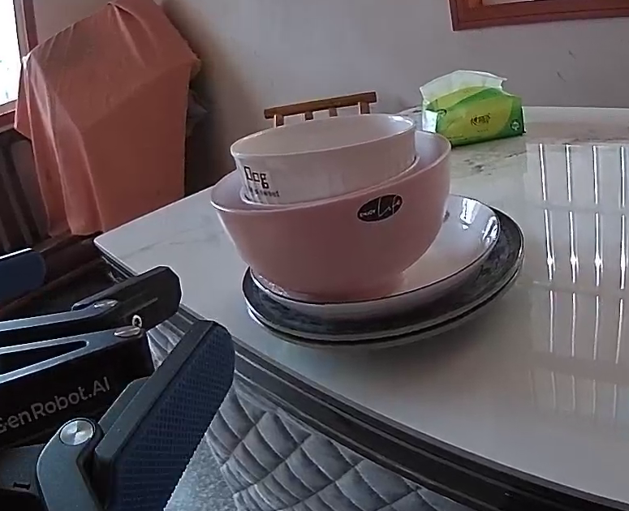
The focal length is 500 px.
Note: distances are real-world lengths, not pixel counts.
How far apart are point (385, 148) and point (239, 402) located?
15.02 inches

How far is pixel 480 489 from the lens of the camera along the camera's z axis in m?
0.21

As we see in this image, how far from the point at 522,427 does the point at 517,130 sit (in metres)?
0.54

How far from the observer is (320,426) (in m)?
0.31

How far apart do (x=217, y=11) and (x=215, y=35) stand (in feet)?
0.39

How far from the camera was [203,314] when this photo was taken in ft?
1.26

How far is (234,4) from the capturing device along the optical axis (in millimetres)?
2068

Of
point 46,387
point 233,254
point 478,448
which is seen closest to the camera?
point 46,387

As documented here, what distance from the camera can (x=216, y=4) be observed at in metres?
2.16

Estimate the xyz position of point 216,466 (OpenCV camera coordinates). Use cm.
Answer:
(-26.9, 52.7, 116.4)

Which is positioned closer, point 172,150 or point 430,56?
point 430,56

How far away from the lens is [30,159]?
243.1 cm

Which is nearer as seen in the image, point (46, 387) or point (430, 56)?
point (46, 387)

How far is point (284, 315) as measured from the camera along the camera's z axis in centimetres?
29.9

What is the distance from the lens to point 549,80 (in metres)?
1.24

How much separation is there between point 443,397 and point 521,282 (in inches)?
4.61

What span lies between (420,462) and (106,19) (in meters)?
2.61

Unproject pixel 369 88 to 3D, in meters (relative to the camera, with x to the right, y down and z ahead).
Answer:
(0.188, -0.604, 1.729)

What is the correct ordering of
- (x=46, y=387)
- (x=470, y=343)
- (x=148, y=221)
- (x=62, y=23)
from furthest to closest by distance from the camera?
(x=62, y=23) → (x=148, y=221) → (x=470, y=343) → (x=46, y=387)

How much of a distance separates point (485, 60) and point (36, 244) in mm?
2277

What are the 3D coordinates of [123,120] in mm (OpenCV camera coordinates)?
(-894, -565, 2104)

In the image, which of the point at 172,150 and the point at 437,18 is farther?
the point at 172,150

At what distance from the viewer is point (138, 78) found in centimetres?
213.6
